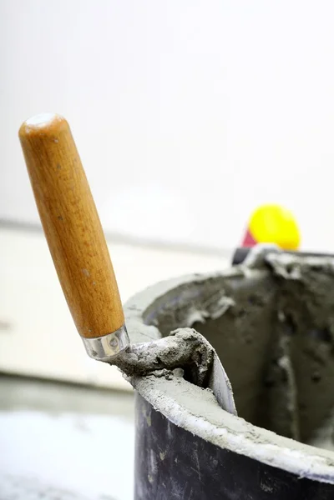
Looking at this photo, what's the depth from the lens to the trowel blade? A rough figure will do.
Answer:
462 mm.
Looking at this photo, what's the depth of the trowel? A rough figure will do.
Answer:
418 mm.
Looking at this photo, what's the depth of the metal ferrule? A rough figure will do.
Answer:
434 mm.
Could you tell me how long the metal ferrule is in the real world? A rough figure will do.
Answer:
23 mm.
